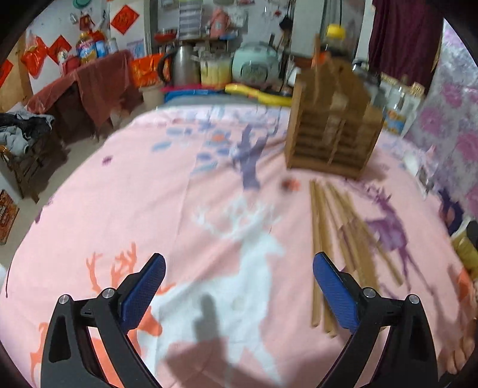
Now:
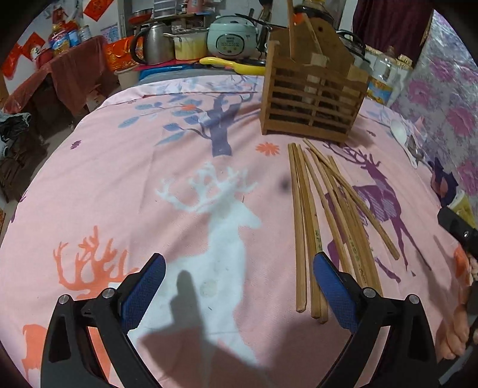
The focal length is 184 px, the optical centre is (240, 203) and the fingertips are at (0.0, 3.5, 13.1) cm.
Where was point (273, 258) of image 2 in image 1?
[293, 281]
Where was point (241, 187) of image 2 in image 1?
[269, 219]
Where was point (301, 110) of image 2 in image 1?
[322, 148]
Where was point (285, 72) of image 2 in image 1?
[310, 114]
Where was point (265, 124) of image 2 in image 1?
[289, 161]
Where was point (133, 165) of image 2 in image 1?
[169, 190]
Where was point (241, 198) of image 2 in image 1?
[268, 229]
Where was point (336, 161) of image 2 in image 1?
[351, 197]
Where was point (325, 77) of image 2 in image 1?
[345, 116]
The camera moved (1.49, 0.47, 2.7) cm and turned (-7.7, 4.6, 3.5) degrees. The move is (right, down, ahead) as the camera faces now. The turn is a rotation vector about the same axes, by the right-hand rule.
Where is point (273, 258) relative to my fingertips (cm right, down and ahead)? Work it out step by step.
Match in image 1: (293, 281)
Lens distortion: small
Without the rotation = (293, 281) rotated by (7.7, -4.6, -3.5) degrees = (279, 249)
Disparity in y = 249 - 258 = -9 px, too small to triangulate
Depth by eye ≈ 14.0 cm
Right of the camera ≈ 2.7 cm
Down from the camera ≈ 4.4 cm
Offset = (right, down, depth) - fingertips = (2.7, 4.4, 14.0) - (0.0, 3.5, 13.1) = (2.7, 0.9, 0.9) cm
If I closed now, would that point be between the fingertips? maybe
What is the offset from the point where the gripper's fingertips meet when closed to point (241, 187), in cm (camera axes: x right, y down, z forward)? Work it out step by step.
Match in image 1: (269, 219)
Lens distortion: small
Without the rotation = (269, 219) rotated by (7.7, -4.6, -3.5) degrees = (254, 193)
Disparity in x = 254 - 241 = 13 px
Pixels from centre = 254 - 240 = 14 px
Depth = (focal length · move right - pixels from centre · move ahead) / disparity = (184 · 1.49 - 14 · 2.7) / 13 = (274.16 - 37.8) / 13 = 236.36 / 13 = 18.2 cm
Right of the camera = (x - centre x) · depth / focal length = (241 - 240) · 18.2 / 184 = 0.1 cm
Down from the camera = (y - centre y) · depth / focal length = (187 - 203) · 18.2 / 184 = -1.6 cm
Offset = (right, down, depth) - fingertips = (0.1, -1.6, 18.2) - (0.0, 3.5, 13.1) = (0.1, -5.1, 5.1) cm
If I closed now, would that point be between the fingertips? no
